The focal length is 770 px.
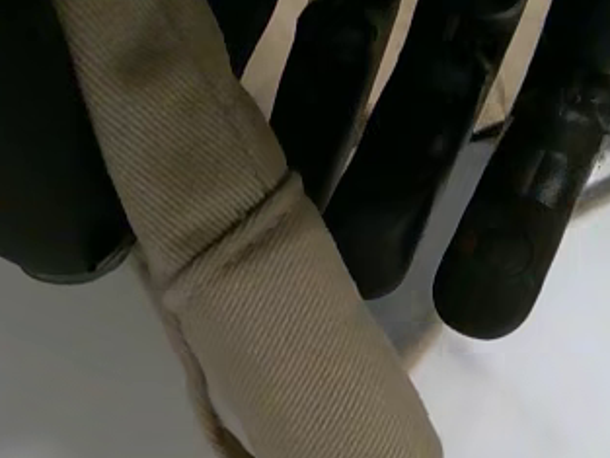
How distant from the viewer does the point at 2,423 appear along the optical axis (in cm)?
14.7

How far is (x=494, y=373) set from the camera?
252 mm

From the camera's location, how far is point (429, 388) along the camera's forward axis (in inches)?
9.03

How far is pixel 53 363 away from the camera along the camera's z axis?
0.16 m

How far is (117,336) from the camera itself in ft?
0.56

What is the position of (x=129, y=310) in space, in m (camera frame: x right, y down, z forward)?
(-0.041, 0.019, 0.176)

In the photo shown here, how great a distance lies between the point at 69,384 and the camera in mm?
159

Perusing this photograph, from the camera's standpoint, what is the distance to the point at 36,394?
154 mm

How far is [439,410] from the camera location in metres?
0.23

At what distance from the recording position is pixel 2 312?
157 mm
